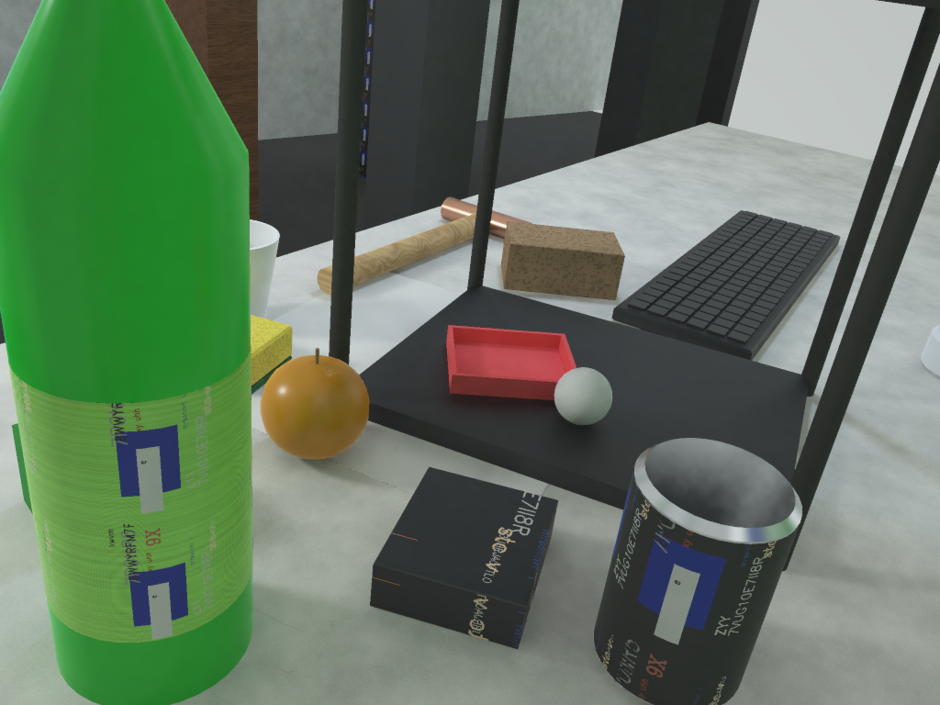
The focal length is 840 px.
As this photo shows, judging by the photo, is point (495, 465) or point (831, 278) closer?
point (495, 465)

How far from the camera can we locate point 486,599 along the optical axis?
40.6 cm

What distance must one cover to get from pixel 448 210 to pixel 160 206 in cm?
71.3

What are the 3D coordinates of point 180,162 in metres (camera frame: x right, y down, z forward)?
(-0.093, -0.061, 0.268)

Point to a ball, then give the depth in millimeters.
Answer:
(583, 396), 558 millimeters

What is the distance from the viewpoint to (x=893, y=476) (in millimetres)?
596

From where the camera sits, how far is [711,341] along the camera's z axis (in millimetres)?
739

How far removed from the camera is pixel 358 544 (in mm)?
470

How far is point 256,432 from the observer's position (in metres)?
0.56

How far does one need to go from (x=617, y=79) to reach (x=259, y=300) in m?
1.95

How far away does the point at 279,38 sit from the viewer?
3.66 meters

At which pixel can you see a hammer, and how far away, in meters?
(420, 243), 0.844 meters

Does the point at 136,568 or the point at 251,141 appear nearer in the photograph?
the point at 136,568

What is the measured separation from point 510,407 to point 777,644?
0.23 metres

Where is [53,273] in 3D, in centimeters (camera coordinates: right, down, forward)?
(-13.3, -2.5, 26.8)

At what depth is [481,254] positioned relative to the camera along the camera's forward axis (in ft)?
2.51

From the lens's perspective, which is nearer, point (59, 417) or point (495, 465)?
point (59, 417)

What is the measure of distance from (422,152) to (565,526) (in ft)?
5.80

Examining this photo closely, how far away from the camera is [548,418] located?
1.920ft
